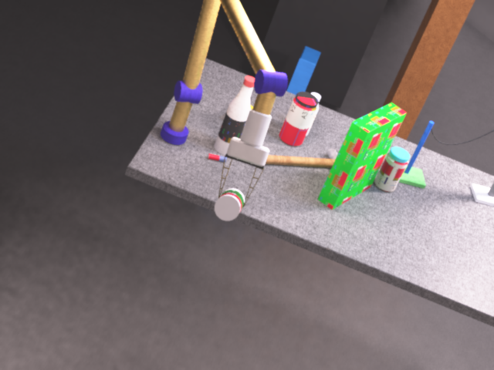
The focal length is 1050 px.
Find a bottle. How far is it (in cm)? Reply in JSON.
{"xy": [229, 204], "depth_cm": 236.5}
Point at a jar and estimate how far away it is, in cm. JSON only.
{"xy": [392, 169], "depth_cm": 294.9}
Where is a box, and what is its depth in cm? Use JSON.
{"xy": [361, 155], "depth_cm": 275.8}
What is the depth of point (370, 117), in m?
2.758
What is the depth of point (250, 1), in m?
5.729
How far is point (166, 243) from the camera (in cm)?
383.4
